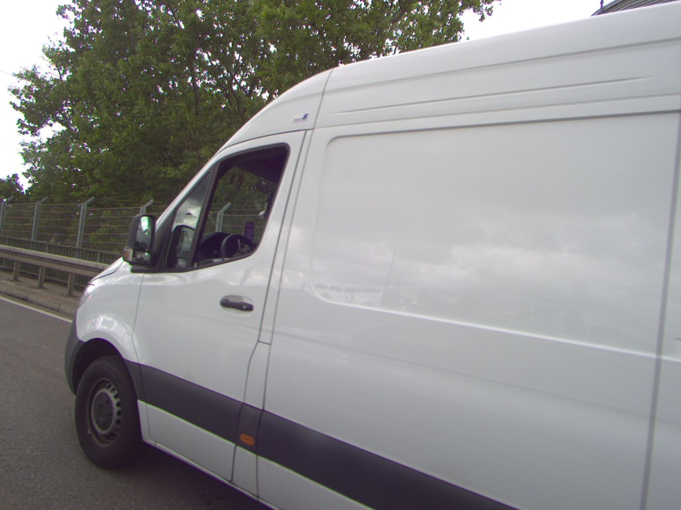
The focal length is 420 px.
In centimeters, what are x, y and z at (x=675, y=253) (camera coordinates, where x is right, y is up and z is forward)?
(99, 0, 123)

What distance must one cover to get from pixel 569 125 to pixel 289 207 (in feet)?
6.77

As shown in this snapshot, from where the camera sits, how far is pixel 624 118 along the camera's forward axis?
138cm

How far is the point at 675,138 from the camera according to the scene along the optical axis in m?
1.32

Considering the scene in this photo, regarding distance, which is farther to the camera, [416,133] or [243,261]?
[243,261]

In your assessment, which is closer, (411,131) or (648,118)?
(648,118)

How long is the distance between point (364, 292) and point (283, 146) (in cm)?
99

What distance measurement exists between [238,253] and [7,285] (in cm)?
1030

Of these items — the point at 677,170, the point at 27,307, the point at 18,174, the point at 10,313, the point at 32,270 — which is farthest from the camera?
the point at 18,174

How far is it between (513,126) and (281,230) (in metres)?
1.76

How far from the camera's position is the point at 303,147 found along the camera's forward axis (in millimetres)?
2198

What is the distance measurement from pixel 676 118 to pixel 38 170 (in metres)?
20.2

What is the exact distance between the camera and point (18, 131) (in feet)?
57.9

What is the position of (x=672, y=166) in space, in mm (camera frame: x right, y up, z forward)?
(1085, 278, 1361)

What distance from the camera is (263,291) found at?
83.5 inches

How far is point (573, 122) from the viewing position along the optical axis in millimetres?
1445

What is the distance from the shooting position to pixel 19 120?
1951cm

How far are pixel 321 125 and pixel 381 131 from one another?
1.23ft

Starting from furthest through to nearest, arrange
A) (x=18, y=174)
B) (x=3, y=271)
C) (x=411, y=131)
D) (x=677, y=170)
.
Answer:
(x=18, y=174) → (x=3, y=271) → (x=411, y=131) → (x=677, y=170)

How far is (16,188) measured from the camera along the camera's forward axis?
1954 cm

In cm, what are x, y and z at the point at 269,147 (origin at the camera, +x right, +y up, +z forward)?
(-40, 58, 235)

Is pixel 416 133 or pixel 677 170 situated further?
pixel 416 133

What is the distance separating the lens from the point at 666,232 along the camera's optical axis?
4.00 feet
